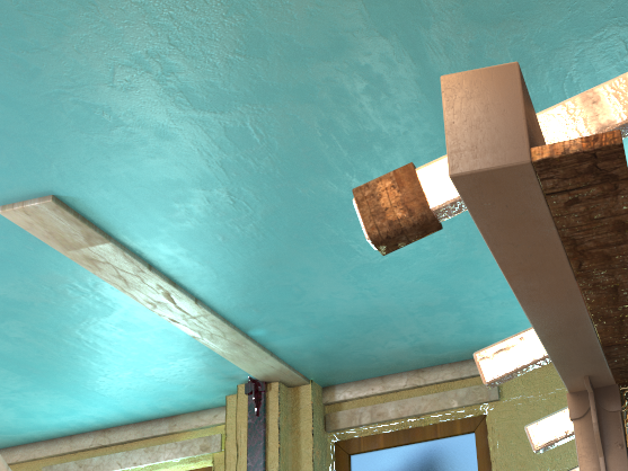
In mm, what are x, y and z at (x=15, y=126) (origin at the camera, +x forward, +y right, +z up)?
(5595, -1501, 563)

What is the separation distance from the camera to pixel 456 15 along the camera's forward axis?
15.5 ft

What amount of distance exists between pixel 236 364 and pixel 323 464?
4.49 feet

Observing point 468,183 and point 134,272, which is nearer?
point 468,183

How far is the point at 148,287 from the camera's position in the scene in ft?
24.0

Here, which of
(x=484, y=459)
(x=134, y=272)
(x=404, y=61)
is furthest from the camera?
(x=484, y=459)

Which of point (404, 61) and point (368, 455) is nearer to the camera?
point (404, 61)

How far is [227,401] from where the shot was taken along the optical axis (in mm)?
9630

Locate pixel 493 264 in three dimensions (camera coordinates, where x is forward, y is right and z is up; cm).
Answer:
(725, 135, -22)

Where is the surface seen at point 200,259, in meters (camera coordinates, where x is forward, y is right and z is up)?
(7.04, -0.74, -0.17)

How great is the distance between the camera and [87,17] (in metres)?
4.81

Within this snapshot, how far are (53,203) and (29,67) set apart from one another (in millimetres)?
1266

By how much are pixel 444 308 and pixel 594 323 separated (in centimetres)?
522

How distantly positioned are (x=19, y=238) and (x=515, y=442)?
4526mm

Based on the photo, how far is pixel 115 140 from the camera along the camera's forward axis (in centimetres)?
571

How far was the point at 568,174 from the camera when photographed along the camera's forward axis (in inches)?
78.2

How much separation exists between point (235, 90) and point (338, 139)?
704 mm

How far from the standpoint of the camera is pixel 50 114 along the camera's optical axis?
5492 mm

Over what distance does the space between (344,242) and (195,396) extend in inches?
132

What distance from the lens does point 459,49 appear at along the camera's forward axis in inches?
195

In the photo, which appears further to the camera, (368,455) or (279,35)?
(368,455)

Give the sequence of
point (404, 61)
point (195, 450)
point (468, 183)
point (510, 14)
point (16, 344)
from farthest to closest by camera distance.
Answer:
point (195, 450) > point (16, 344) > point (404, 61) > point (510, 14) > point (468, 183)

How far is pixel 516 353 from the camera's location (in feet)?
11.6
